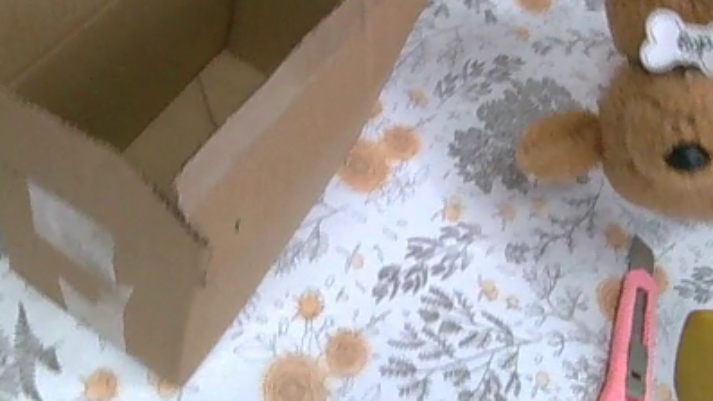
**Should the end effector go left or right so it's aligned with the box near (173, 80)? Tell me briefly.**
My answer: left.

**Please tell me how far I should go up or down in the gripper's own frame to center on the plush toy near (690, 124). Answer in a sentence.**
Move 117 millimetres down.

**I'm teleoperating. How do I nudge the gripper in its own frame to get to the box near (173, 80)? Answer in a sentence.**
It's 97 millimetres left, 136 millimetres down and 388 millimetres forward in the gripper's frame.

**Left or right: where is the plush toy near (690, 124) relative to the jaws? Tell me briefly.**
right

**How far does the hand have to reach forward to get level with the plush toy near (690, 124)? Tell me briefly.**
Roughly 286 millimetres.

